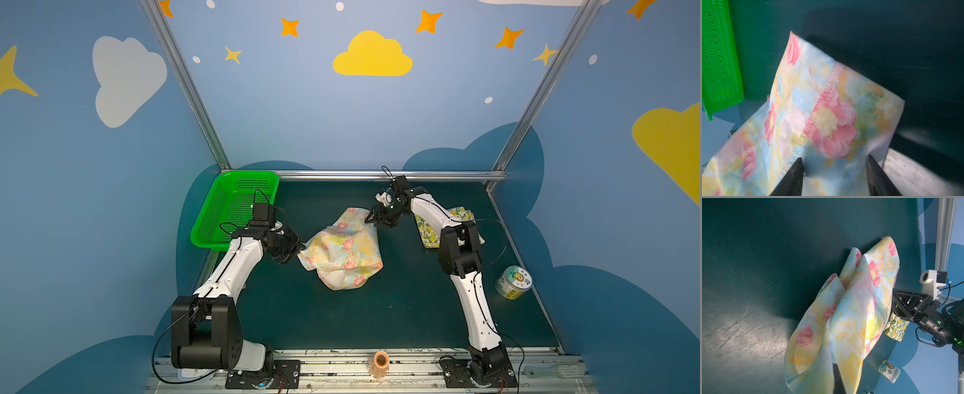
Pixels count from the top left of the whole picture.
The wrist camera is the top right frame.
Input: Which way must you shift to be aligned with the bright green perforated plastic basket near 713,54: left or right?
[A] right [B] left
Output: [B]
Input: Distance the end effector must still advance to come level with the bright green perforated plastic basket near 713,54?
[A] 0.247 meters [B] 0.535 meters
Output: [A]
